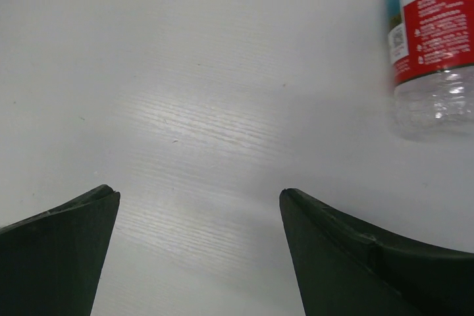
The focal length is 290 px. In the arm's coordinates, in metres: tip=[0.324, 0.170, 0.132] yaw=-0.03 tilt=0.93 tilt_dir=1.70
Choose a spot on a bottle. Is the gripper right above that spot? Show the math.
Bottle: at (436, 35)
Spot straight below the gripper: (227, 181)
Offset right in the picture ~ 0.147 m
Offset up in the picture ~ 0.100 m
Picture right, in the arm's axes = (cos(yaw), sin(yaw)) = (cos(-0.03), sin(-0.03)) = (1.000, -0.030)
Picture up, in the arm's axes = (-sin(yaw), cos(yaw)) = (0.030, 1.000)
Move = offset right * picture right + offset up * picture up = 0.147 * (1.000, -0.030) + 0.100 * (0.030, 1.000) = (0.150, 0.096) m
Target = tip + move = (0.324, 0.170) + (0.150, 0.096) = (0.474, 0.266) m
Length of the move = sqrt(0.150**2 + 0.096**2) = 0.178 m
Lined up (within 0.02 m)? 0.178 >= 0.02, so no
